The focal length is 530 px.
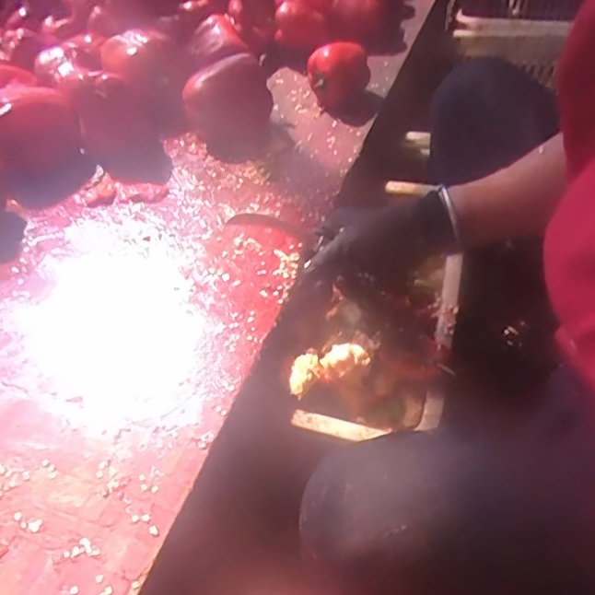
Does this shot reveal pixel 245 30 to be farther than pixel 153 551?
Yes

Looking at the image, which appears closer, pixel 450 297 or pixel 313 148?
pixel 450 297

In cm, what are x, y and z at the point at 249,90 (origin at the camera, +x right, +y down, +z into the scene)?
(-6.0, -25.9, 66.3)

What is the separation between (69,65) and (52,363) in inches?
17.81

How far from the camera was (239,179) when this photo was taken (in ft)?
2.029

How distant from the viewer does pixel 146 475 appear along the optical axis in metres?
0.396

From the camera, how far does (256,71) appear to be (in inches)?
26.45

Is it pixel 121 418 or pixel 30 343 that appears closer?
pixel 121 418

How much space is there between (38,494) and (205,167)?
40.0cm

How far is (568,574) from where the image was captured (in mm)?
358

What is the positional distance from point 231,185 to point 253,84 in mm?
149

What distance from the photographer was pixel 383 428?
50.4 centimetres

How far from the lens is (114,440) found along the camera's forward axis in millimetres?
416

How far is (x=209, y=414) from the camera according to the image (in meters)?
0.428

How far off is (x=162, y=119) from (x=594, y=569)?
70.5 cm

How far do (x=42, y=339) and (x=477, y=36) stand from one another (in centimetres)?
86.4

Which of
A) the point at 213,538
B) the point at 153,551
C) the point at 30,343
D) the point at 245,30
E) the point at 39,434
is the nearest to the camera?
the point at 153,551

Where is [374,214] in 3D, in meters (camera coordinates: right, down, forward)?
(0.068, -0.074, 0.471)

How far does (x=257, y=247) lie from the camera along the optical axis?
21.58 inches

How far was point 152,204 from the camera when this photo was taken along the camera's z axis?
0.598 m

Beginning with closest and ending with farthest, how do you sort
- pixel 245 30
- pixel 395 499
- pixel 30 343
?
pixel 395 499 < pixel 30 343 < pixel 245 30

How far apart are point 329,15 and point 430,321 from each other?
19.43 inches

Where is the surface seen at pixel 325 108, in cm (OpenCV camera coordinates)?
(3.6, -24.4, 68.2)
